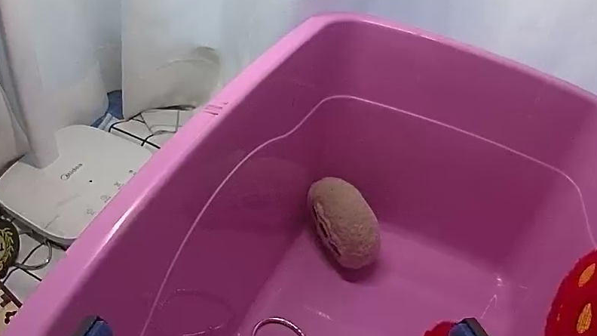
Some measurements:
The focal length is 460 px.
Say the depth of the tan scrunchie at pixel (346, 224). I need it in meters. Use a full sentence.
In camera coordinates, the tan scrunchie at pixel (346, 224) has a depth of 0.356 meters.

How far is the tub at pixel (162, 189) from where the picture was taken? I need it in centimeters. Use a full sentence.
Seen from the camera, the tub at pixel (162, 189) lies at a depth of 18.2 centimeters.

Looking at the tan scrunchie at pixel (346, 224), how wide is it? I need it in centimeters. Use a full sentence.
Edge to edge, the tan scrunchie at pixel (346, 224) spans 4.8 centimeters.

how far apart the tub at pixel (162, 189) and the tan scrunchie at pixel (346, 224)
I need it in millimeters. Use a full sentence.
The tub at pixel (162, 189) and the tan scrunchie at pixel (346, 224) sit about 201 millimeters from each other.

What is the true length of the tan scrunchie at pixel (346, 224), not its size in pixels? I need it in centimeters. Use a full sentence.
Along its longest axis, the tan scrunchie at pixel (346, 224) measures 8.2 centimeters.

